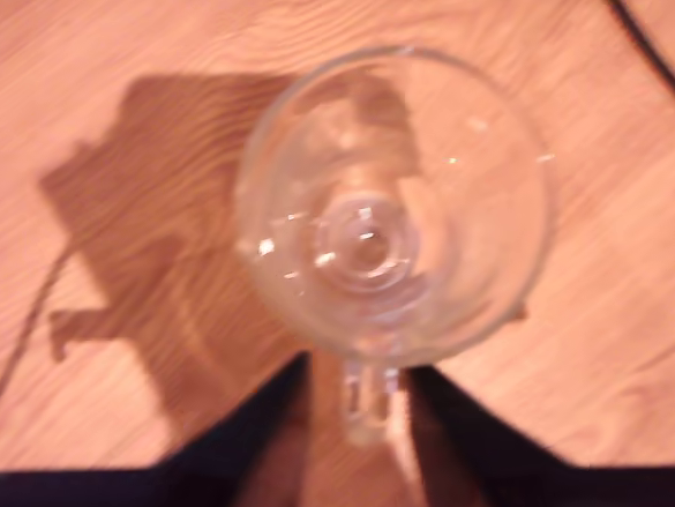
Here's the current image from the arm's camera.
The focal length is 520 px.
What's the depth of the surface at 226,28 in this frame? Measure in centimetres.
22.4
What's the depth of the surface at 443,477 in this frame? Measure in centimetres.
9.4
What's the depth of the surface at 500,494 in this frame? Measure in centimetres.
6.8
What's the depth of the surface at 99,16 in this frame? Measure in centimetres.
22.4
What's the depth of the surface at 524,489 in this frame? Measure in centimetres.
6.1
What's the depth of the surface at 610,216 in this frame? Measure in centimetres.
21.7
